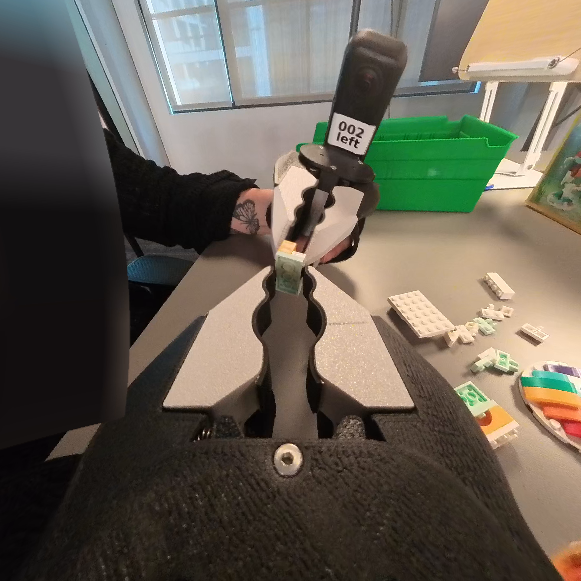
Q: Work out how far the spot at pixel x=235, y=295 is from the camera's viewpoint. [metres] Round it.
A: Roughly 0.11 metres.
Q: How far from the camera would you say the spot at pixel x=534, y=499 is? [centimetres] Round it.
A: Roughly 13 centimetres.
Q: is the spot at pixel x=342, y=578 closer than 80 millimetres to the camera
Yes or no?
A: Yes.
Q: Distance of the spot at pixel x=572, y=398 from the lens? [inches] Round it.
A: Roughly 6 inches.
